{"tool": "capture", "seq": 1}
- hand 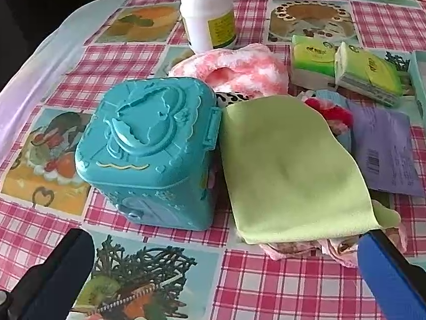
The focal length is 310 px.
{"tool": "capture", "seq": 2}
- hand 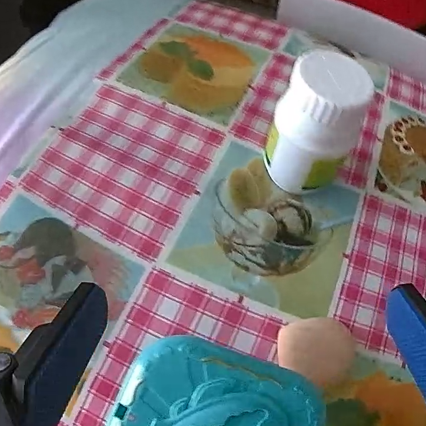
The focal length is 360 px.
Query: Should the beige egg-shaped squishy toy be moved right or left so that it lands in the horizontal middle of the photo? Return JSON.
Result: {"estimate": "left"}
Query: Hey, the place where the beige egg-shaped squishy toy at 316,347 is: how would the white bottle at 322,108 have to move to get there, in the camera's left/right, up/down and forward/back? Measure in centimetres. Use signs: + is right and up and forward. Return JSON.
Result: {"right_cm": -0.1, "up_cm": -14.0, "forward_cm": 0.3}
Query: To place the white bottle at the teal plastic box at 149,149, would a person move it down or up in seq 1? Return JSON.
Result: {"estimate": "down"}
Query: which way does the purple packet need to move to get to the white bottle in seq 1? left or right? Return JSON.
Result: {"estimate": "left"}
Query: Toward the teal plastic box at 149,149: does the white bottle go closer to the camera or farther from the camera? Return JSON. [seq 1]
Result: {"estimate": "closer"}
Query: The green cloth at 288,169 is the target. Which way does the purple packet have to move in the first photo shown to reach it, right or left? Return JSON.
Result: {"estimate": "left"}
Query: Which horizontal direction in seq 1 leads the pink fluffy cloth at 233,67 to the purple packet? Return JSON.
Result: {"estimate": "right"}
